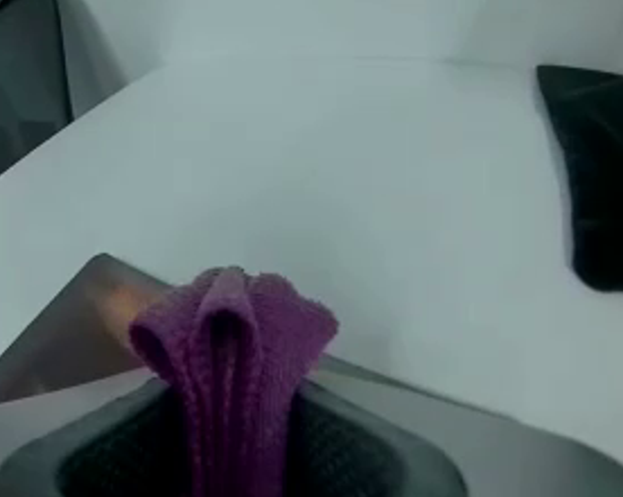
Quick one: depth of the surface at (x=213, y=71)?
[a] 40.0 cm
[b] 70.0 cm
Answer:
[a]
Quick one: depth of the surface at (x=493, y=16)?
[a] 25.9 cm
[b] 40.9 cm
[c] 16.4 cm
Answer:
[a]
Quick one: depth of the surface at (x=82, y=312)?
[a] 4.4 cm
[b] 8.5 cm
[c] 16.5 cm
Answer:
[c]
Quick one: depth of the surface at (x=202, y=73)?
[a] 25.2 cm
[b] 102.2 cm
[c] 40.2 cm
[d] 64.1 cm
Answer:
[c]
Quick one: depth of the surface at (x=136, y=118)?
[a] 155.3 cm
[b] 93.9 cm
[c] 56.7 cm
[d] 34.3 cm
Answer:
[d]
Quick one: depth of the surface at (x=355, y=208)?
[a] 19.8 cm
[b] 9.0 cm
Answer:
[a]
